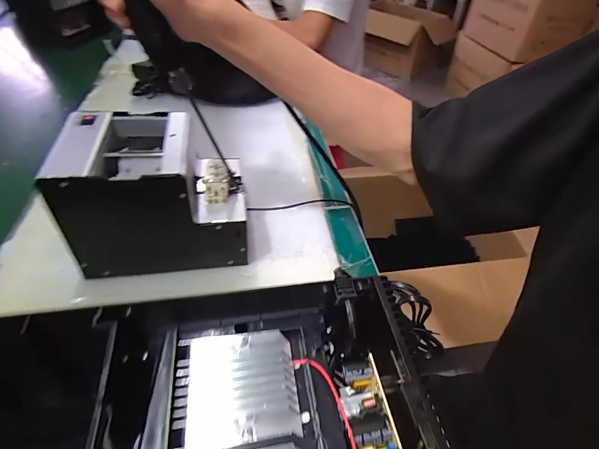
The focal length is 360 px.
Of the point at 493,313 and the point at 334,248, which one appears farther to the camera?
the point at 493,313

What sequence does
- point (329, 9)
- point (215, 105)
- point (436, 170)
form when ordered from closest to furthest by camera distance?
point (436, 170), point (215, 105), point (329, 9)

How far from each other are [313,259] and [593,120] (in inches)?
12.37

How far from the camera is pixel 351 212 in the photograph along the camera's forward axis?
542mm

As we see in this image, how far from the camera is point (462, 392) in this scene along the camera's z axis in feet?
1.28

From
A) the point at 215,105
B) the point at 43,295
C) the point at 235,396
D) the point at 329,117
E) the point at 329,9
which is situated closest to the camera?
the point at 235,396

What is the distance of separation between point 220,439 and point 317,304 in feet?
0.39

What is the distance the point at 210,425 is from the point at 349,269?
286mm

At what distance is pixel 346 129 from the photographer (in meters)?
0.34

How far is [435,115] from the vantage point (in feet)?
1.04

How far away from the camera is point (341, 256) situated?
0.47 m

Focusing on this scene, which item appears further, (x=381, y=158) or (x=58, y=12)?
(x=58, y=12)

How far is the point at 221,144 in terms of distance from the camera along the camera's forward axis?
742mm

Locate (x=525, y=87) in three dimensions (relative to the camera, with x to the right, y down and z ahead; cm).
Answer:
(16.3, -9.8, 24.7)

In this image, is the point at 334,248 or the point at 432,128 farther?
the point at 334,248

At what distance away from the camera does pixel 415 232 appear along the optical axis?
132.0 cm

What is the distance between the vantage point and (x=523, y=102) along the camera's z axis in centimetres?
24.7

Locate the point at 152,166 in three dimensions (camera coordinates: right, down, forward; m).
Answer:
(-0.157, -0.063, 0.395)

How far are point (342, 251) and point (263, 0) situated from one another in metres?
1.30

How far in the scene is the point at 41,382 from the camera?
276mm

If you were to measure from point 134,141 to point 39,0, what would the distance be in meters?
0.82

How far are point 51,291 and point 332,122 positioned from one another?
0.34 m

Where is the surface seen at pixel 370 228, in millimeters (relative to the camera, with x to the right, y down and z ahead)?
(268, 15, 1327)
